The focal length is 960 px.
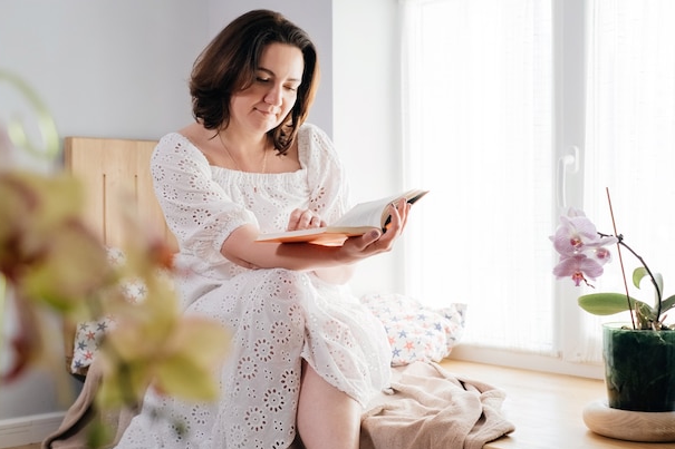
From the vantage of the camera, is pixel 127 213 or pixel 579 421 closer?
pixel 127 213

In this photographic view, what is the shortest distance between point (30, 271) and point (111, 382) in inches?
1.4

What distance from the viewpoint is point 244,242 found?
83.6 inches

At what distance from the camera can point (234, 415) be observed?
201cm

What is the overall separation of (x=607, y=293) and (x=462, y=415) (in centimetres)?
42

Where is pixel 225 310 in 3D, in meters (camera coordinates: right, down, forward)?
(-0.24, 0.19, 2.09)

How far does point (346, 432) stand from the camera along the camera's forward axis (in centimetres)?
200

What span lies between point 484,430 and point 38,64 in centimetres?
193

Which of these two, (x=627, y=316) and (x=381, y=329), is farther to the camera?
(x=627, y=316)

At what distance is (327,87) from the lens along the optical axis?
319 centimetres

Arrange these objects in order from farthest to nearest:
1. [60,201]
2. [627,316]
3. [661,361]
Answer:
[627,316]
[661,361]
[60,201]

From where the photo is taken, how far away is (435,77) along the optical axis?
3.26 m

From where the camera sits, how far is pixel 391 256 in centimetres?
339

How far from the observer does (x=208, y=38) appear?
362cm

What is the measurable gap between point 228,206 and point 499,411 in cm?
77

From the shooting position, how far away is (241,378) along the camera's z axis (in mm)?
2014

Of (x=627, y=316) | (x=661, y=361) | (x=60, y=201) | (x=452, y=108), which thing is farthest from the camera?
(x=452, y=108)

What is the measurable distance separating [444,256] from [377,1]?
90 cm

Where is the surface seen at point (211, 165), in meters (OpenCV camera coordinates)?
(-0.30, -0.14, 2.33)

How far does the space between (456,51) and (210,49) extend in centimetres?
114

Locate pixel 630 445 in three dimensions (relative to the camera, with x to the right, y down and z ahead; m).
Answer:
(0.60, 0.45, 1.98)

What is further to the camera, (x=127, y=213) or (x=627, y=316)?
(x=627, y=316)

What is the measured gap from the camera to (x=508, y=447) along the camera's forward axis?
1.95m
